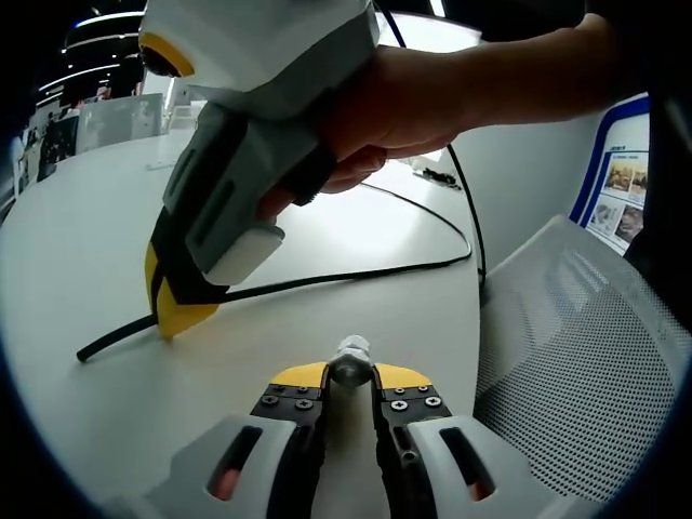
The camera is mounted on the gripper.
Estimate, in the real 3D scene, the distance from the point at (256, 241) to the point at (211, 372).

about 83 millimeters

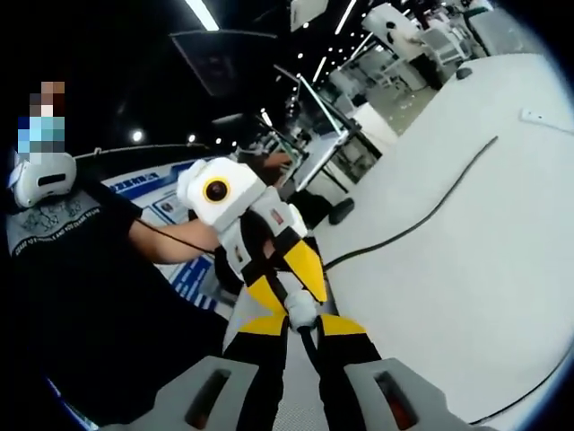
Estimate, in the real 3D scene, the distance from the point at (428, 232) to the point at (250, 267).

about 284 millimeters

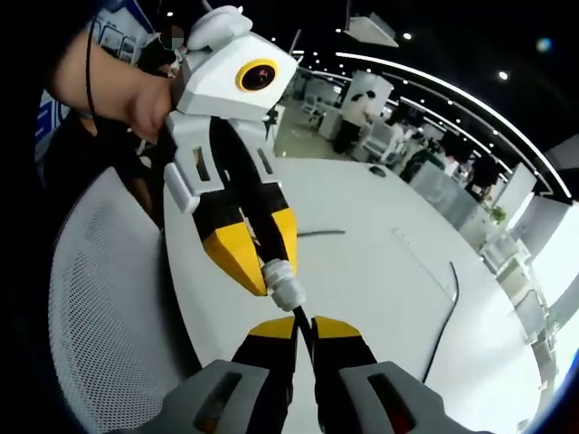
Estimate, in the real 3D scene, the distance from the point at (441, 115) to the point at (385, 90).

about 1621 millimeters

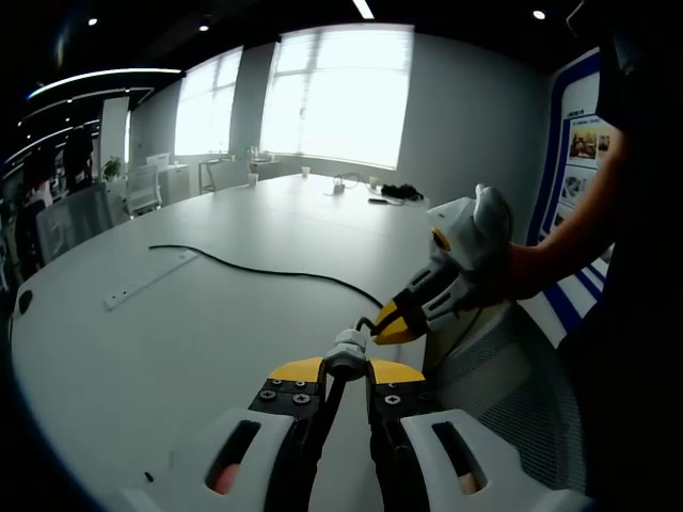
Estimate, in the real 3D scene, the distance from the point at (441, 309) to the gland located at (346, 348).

about 136 millimeters

